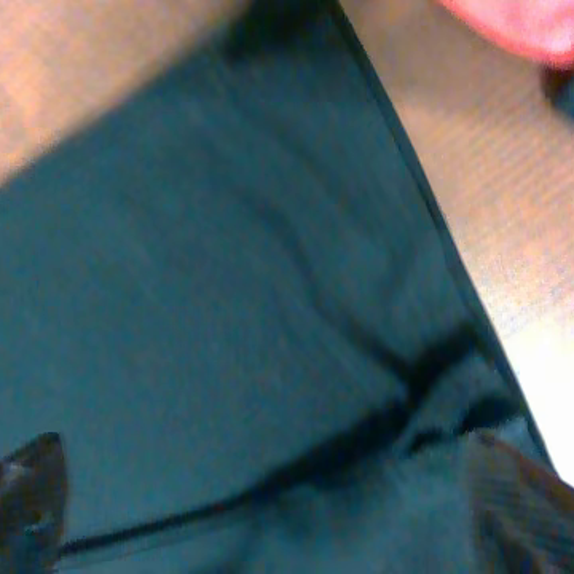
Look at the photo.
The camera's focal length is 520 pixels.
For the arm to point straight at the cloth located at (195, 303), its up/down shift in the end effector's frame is 1.2 inches down.
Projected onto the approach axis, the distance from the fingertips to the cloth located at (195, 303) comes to 5.2 inches.
